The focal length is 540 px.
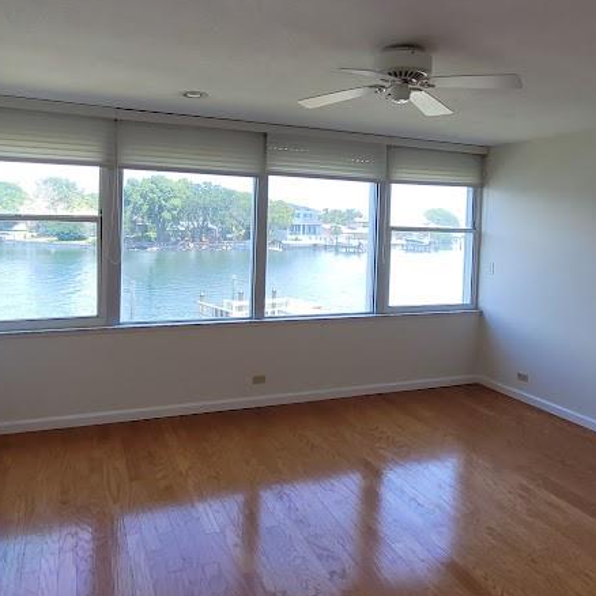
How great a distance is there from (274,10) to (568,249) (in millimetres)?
3498

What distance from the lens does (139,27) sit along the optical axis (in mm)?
2183

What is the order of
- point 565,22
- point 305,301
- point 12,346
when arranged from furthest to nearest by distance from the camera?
1. point 305,301
2. point 12,346
3. point 565,22

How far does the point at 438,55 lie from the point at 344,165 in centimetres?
231

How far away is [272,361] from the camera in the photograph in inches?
183

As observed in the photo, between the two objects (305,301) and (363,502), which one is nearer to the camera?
(363,502)

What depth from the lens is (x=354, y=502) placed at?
3.19m

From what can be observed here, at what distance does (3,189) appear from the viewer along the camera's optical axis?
146 inches

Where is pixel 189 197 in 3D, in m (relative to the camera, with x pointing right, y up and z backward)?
(-0.87, 0.82, -4.24)

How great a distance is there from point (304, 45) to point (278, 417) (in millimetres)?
2950

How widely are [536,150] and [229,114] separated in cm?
275

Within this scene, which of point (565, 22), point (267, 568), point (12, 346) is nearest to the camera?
point (565, 22)

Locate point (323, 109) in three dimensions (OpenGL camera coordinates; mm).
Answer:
(178, 1357, -3716)

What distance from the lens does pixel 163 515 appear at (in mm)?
2991

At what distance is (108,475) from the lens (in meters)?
3.38

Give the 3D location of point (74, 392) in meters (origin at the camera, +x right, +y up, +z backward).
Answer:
(-1.64, -0.67, -4.04)

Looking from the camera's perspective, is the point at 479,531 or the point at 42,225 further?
the point at 42,225

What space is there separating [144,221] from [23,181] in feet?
2.92

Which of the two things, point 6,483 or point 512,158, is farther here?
point 512,158

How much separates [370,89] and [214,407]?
292cm

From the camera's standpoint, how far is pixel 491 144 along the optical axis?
5.10 m

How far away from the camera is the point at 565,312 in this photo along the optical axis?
4.55 metres

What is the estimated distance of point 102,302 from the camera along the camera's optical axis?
410 cm
